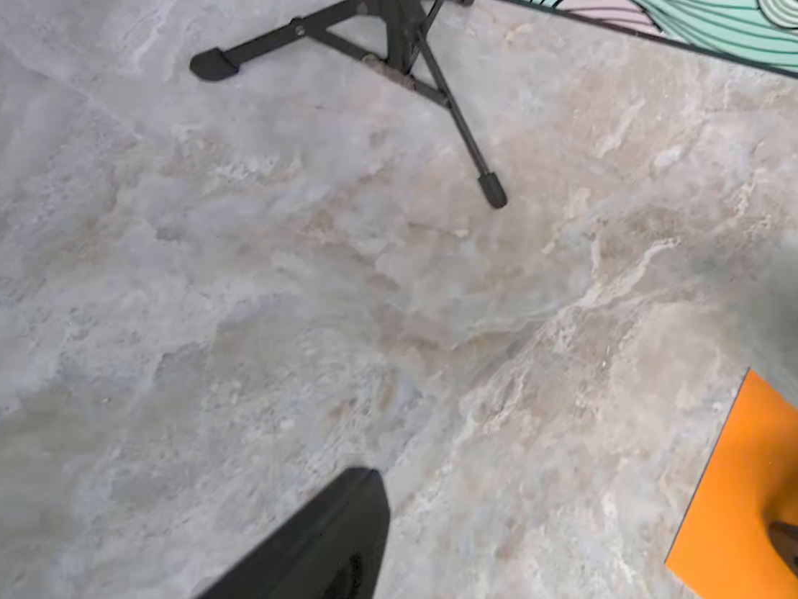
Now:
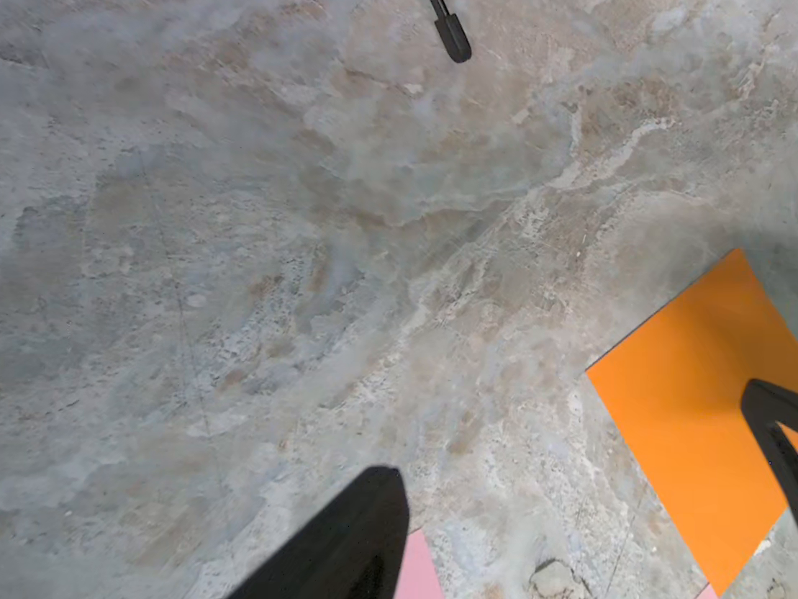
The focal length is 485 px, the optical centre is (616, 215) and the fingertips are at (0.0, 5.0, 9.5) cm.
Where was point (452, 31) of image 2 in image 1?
[492, 184]
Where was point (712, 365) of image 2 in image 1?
[734, 464]
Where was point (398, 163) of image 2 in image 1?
[449, 296]
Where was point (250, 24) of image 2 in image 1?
[336, 195]
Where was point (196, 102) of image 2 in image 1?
[293, 259]
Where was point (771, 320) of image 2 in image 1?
[787, 417]
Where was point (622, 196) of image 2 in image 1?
[639, 309]
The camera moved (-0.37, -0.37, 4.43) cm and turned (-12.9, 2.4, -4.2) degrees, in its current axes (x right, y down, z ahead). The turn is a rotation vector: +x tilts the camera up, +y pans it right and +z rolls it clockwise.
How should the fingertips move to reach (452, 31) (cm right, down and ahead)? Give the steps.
Match in image 1: (492, 184)
Lens distortion: small, but non-square pixels can throw off triangulation
Depth by eye: about 25.4 cm
Right of the camera: about -8.6 cm
Down from the camera: about -9.1 cm
From the fingertips = (right, down, depth) - fingertips = (-8.6, -9.1, 25.4) - (0.0, 5.0, 9.5) = (-8.6, -14.1, 15.9) cm
If I closed now, would that point be between the fingertips? no
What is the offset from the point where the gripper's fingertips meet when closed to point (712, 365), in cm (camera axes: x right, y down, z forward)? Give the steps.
Match in image 1: (734, 464)
Lens distortion: small, but non-square pixels can throw off triangulation
Depth by eye: about 26.6 cm
Right of the camera: about 5.3 cm
Down from the camera: about 7.7 cm
From the fingertips = (right, down, depth) - fingertips = (5.3, 7.7, 26.6) - (0.0, 5.0, 9.5) = (5.3, 2.7, 17.1) cm
If I closed now, would that point be between the fingertips? no
